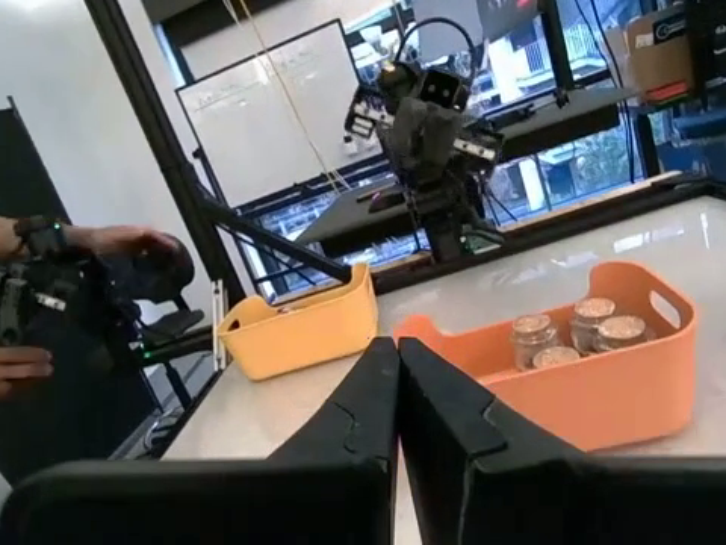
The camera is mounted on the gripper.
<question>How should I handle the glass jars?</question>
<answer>Grip gently and keep upright.</answer>
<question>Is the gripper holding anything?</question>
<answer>No, its jaws look closed and empty.</answer>
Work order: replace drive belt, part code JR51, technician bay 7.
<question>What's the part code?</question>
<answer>The part code is JR51.</answer>
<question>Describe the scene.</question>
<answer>A pale tabletop holds a yellow bin and an orange bin, with lidded glass jars in the orange one. Behind them are a dark robotic device, a whiteboard and large windows. Someone's hands are visible at the left beside dark equipment.</answer>
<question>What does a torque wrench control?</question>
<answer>How tightly a fastener is turned.</answer>
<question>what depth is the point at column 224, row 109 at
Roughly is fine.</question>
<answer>From the look of it, the point at column 224, row 109 is 3.1 meters from the camera.</answer>
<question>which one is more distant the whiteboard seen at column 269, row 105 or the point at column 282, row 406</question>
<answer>Checking the whiteboard seen at column 269, row 105 against the point at column 282, row 406, the farther from the camera turns out to be the whiteboard seen at column 269, row 105.</answer>
